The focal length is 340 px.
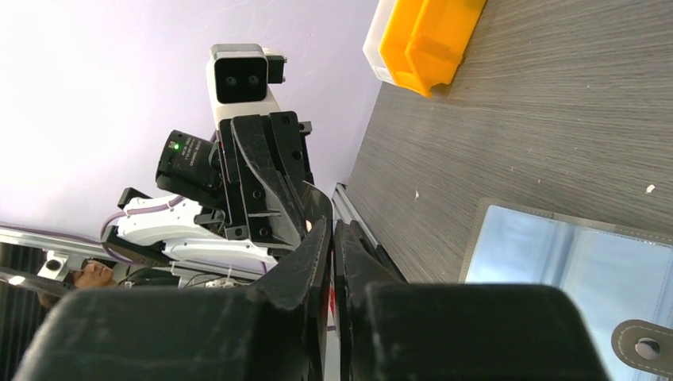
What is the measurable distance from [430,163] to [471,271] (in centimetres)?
20.4

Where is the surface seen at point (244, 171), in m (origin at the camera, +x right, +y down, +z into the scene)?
(-0.073, -0.016, 0.266)

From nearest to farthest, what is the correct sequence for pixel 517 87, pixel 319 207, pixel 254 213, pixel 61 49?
1. pixel 319 207
2. pixel 254 213
3. pixel 517 87
4. pixel 61 49

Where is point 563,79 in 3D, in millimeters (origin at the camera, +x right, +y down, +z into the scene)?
(188, -93, 283)

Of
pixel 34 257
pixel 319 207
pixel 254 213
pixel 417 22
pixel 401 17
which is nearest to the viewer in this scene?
pixel 319 207

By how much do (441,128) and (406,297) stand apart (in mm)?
446

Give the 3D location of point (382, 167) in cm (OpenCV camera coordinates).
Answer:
(7.8, -4.3, 61.7)

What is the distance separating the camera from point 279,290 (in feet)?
0.251

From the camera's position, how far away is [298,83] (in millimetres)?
749

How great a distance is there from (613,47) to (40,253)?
1.057 m

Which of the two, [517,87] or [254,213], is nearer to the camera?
[254,213]

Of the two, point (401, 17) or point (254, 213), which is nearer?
point (254, 213)

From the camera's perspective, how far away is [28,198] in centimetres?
72.9

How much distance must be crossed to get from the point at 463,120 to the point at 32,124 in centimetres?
81.7

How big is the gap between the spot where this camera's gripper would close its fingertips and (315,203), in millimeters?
86

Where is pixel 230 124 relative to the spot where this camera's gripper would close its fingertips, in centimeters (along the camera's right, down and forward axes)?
(-8.1, -7.0, 11.8)

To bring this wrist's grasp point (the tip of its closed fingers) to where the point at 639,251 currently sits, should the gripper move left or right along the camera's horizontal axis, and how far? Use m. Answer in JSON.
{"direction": "right", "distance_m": 0.171}

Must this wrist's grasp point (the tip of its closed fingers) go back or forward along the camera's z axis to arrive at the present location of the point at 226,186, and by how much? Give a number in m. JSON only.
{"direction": "forward", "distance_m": 0.129}

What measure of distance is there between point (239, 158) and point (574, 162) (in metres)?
0.253

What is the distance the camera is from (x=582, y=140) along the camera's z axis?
252 millimetres

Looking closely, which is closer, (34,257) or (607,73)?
(607,73)

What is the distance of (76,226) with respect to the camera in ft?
2.508

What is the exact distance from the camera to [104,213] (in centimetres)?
76.7

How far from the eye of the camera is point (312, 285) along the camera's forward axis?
8.0cm

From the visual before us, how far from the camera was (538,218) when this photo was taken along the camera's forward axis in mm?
249

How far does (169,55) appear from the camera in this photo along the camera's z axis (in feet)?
2.260

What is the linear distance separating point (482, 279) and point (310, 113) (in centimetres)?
58.7
